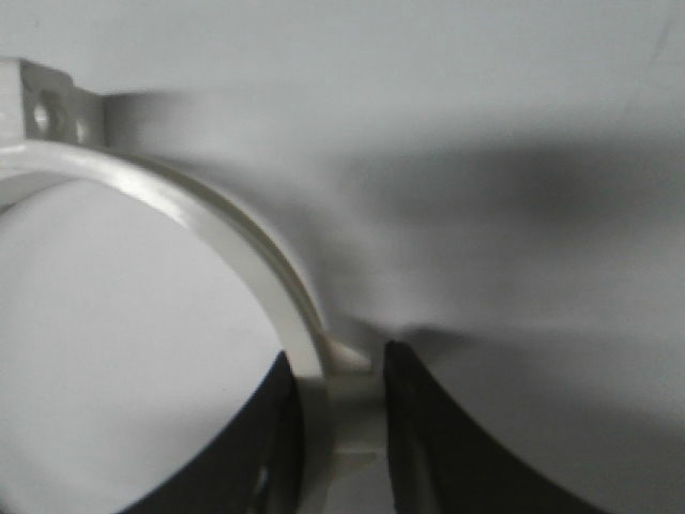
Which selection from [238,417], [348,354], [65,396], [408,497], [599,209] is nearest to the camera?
[408,497]

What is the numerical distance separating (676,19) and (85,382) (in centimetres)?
17.6

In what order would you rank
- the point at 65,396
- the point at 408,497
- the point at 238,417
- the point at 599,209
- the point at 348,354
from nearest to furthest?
the point at 408,497 → the point at 238,417 → the point at 348,354 → the point at 599,209 → the point at 65,396

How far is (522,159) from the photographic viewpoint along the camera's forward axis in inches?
5.09

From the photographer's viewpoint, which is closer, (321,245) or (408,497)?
(408,497)

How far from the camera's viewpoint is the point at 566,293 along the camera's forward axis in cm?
13.0

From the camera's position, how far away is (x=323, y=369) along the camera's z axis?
0.102 metres

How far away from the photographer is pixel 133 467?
0.482 feet

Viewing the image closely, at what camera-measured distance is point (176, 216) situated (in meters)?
0.104

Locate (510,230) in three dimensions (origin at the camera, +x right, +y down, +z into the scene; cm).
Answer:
(4.2, -0.3, 13.0)

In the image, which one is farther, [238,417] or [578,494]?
[578,494]

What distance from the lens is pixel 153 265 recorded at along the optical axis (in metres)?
0.143

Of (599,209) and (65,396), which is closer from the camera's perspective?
(599,209)

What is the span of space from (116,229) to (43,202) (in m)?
0.021

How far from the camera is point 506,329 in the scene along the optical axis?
13.2 cm

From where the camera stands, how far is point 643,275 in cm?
12.7

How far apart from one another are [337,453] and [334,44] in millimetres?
96

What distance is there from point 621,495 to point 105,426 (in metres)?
0.136

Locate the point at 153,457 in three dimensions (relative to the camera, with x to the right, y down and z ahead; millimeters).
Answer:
(-51, 59, 146)

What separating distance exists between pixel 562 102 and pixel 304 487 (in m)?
0.106

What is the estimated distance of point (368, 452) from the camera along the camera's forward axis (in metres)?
0.107

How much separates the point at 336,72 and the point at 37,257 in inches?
3.77

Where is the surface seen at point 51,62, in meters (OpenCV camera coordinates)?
(-0.077, -0.049, 0.143)
